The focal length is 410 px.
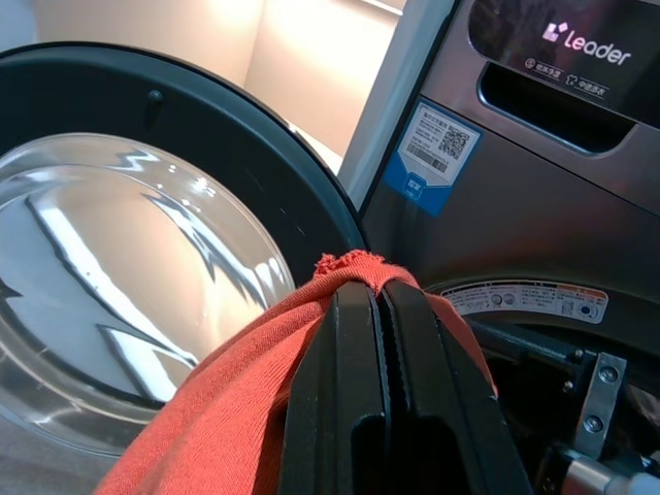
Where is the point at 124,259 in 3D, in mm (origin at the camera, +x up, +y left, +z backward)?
(-6, 158, -309)

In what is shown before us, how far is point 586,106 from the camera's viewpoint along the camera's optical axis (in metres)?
0.24

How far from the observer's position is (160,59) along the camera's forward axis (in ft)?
0.89

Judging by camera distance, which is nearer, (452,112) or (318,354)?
(318,354)

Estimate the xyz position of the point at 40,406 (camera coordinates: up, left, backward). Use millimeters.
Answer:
(-140, 258, -355)

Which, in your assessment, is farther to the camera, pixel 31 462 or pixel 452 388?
pixel 31 462

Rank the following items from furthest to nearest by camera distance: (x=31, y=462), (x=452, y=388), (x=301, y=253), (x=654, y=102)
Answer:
1. (x=31, y=462)
2. (x=301, y=253)
3. (x=654, y=102)
4. (x=452, y=388)

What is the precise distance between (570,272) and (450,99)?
0.492ft

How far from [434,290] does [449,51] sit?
0.19 m

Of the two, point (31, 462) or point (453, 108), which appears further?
point (31, 462)

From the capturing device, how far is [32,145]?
28.6 cm

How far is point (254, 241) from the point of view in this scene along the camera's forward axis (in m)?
0.31

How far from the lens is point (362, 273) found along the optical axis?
109mm

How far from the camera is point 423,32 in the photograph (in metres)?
0.29

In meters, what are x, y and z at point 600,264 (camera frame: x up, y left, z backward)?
(-0.009, -0.177, -0.259)

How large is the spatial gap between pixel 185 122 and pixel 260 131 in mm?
51

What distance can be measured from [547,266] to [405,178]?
0.13 meters

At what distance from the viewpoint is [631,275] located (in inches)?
9.81

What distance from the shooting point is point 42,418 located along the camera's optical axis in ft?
1.16

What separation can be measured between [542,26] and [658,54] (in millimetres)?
65

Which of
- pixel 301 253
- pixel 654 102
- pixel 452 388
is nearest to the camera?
pixel 452 388

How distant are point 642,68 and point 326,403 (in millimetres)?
267

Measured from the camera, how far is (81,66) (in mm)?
259
